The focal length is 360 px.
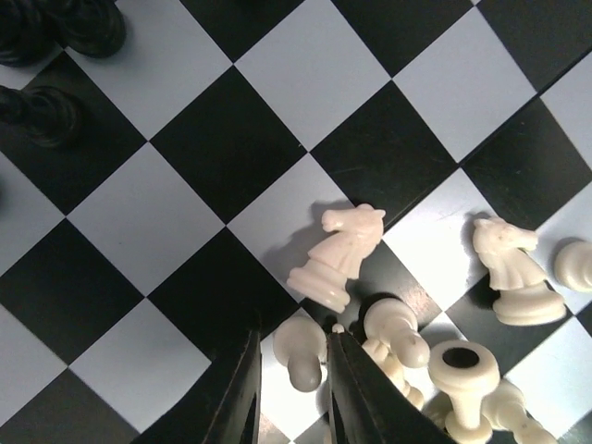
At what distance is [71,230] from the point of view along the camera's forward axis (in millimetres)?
101

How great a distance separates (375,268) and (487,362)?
0.040 m

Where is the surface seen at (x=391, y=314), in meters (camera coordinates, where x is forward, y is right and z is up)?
(0.104, 0.028, -0.026)

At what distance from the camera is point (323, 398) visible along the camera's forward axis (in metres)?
0.113

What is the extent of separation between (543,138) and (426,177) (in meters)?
0.038

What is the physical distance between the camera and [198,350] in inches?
4.26

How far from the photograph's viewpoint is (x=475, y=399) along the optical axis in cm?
10.1

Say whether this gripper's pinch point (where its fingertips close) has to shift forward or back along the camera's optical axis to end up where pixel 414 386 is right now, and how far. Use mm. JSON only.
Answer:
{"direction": "forward", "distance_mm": 20}

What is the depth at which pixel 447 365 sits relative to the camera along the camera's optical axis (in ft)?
0.334

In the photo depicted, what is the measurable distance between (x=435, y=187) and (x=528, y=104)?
0.037m

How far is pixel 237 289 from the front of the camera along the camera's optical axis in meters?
0.107

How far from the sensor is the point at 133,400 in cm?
10.9

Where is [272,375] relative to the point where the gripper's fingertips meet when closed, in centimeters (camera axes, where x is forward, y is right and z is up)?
(1.6, -0.7, -1.2)

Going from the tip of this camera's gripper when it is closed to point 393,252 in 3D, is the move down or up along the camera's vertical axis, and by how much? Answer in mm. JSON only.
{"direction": "up", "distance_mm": 26}

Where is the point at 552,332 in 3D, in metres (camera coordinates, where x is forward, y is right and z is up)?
(0.116, 0.085, -0.035)

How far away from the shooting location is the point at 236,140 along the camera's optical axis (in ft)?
0.333

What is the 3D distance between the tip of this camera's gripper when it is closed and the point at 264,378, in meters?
0.023

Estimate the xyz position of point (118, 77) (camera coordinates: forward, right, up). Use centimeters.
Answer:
(9.7, -4.7, 4.0)

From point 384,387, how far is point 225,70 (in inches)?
3.40

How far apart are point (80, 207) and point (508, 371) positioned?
141mm

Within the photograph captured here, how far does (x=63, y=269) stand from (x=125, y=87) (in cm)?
5.4

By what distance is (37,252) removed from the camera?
0.101 meters
